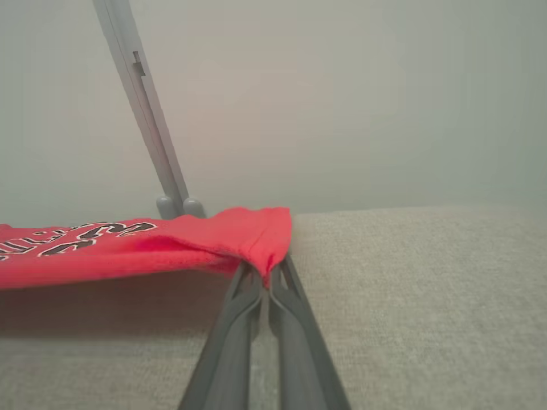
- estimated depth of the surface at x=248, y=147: 0.489 m
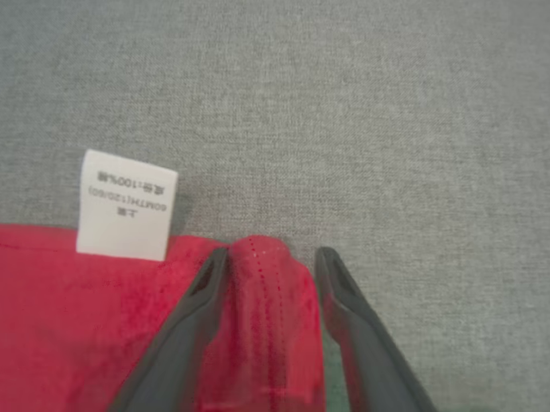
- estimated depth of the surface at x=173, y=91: 0.118 m
